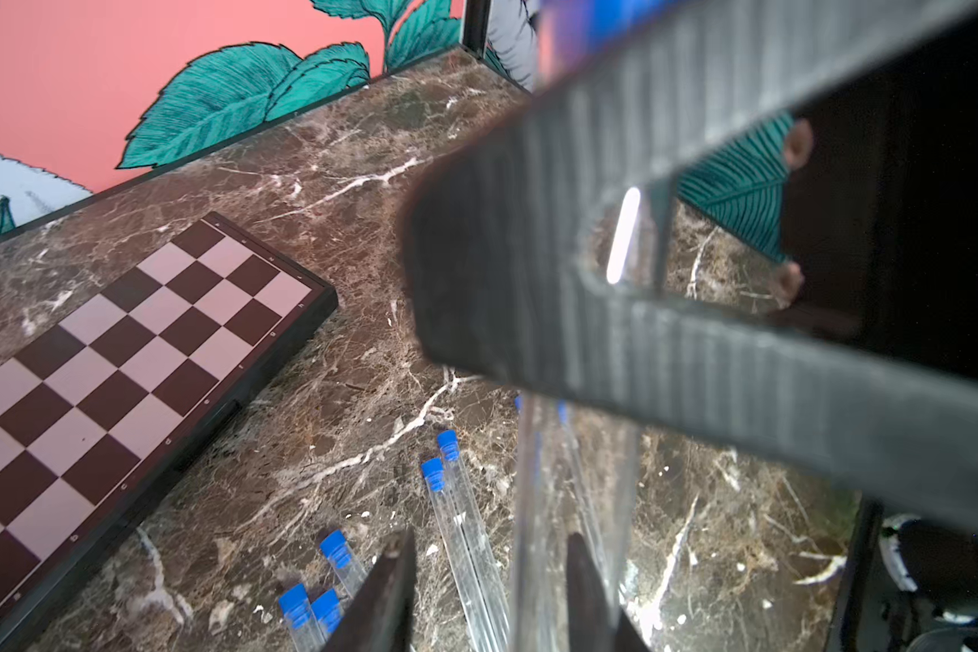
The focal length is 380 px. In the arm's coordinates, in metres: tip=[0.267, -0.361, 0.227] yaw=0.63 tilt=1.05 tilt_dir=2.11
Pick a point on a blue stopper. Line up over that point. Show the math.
Blue stopper: pixel (431, 468)
Spot straight below the gripper: (433, 575)
Error right in the image ≈ -0.005 m
Error up in the image ≈ 0.066 m
Image right, in the arm's axes = (cos(yaw), sin(yaw)) = (cos(0.63), sin(0.63)) = (0.808, 0.589)
Image up, in the arm's axes = (-sin(yaw), cos(yaw)) = (-0.589, 0.808)
Move = error right · image right + error up · image up = -0.005 · (0.808, 0.589) + 0.066 · (-0.589, 0.808) = (-0.043, 0.050) m
Goal = tip + move = (0.267, -0.361) + (-0.043, 0.050) = (0.224, -0.311) m
Distance to move = √((-0.043)² + 0.050²) = 0.066 m
Lined up before moving (within 0.02 m)? 0.066 ≥ 0.02, so no
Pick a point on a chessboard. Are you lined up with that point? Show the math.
Chessboard: pixel (118, 392)
Spot straight below the gripper: (433, 575)
Error right in the image ≈ -0.230 m
Error up in the image ≈ 0.102 m
Image right, in the arm's axes = (cos(yaw), sin(yaw)) = (cos(0.63), sin(0.63)) = (0.808, 0.589)
Image up, in the arm's axes = (-sin(yaw), cos(yaw)) = (-0.589, 0.808)
Move = error right · image right + error up · image up = -0.230 · (0.808, 0.589) + 0.102 · (-0.589, 0.808) = (-0.246, -0.053) m
Goal = tip + move = (0.267, -0.361) + (-0.246, -0.053) = (0.021, -0.414) m
Distance to move = √((-0.246)² + (-0.053)²) = 0.252 m
Lined up (within 0.02 m)? 0.252 ≥ 0.02, so no
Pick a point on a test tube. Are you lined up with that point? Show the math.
Test tube: pixel (341, 558)
Spot straight below the gripper: (433, 575)
Error right in the image ≈ -0.063 m
Error up in the image ≈ 0.009 m
Image right, in the arm's axes = (cos(yaw), sin(yaw)) = (cos(0.63), sin(0.63)) = (0.808, 0.589)
Image up, in the arm's axes = (-sin(yaw), cos(yaw)) = (-0.589, 0.808)
Move = error right · image right + error up · image up = -0.063 · (0.808, 0.589) + 0.009 · (-0.589, 0.808) = (-0.056, -0.030) m
Goal = tip + move = (0.267, -0.361) + (-0.056, -0.030) = (0.211, -0.391) m
Distance to move = √((-0.056)² + (-0.030)²) = 0.064 m
Lined up (within 0.02 m)? 0.064 ≥ 0.02, so no
